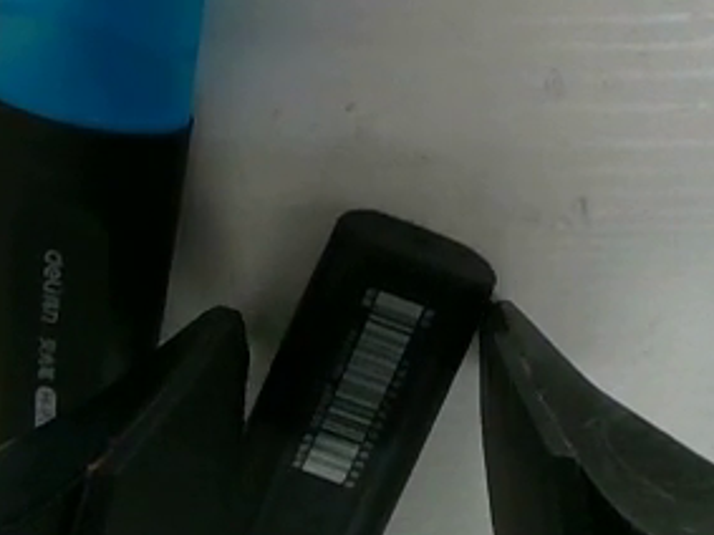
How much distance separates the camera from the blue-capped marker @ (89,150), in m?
0.125 metres
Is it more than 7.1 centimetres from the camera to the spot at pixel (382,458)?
yes
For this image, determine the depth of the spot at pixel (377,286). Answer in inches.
5.3 inches
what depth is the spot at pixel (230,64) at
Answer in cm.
13.3 centimetres
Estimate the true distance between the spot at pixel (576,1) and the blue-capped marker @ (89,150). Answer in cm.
6.4 centimetres
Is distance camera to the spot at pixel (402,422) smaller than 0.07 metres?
no
